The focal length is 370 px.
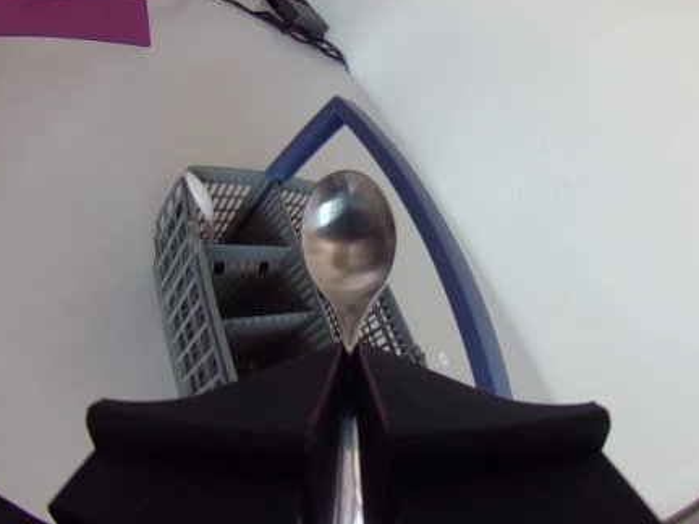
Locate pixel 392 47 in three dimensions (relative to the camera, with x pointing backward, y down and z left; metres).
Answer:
(-0.808, -0.538, -0.107)

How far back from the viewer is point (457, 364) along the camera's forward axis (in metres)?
0.498

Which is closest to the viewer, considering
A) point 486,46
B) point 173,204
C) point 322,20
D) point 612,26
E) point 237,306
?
point 173,204

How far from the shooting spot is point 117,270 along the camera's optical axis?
0.271 m

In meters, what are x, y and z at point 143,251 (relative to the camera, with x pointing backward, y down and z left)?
(-0.297, -0.009, 0.187)

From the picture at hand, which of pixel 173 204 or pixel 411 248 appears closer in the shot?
pixel 173 204

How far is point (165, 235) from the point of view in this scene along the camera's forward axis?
246 mm

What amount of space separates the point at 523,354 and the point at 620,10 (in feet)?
2.388

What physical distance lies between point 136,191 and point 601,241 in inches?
27.96

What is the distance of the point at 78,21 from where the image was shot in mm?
365

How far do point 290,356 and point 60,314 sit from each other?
187 millimetres

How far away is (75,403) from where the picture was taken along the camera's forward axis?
0.195 metres

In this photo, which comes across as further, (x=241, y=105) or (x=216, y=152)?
(x=241, y=105)

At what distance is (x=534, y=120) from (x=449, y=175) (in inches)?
8.75

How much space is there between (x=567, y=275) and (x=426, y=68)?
1.801ft

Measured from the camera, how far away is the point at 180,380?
248mm

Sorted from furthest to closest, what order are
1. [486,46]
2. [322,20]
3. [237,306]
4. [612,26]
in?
[322,20]
[486,46]
[612,26]
[237,306]

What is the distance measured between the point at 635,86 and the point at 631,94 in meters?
0.019

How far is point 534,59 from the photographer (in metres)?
0.588

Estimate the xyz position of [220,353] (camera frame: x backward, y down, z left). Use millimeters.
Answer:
(-179, 48, 67)

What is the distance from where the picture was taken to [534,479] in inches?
1.55

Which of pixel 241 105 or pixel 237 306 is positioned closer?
pixel 237 306

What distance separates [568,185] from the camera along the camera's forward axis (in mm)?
587
